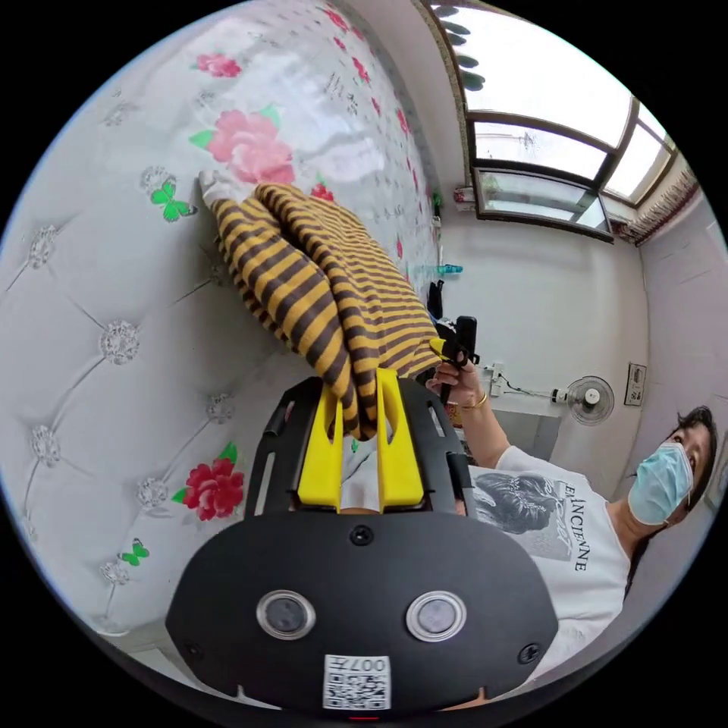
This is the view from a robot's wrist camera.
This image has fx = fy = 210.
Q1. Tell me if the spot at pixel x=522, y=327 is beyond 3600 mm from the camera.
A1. nope

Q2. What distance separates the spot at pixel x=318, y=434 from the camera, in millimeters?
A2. about 80 mm

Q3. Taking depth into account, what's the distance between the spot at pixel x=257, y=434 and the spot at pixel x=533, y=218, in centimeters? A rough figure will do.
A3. about 200 cm

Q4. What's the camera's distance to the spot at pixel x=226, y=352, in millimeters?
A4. about 182 mm

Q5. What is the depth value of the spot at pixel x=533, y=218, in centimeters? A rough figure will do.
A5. about 105 cm

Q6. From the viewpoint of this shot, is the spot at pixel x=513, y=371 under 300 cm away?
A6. yep

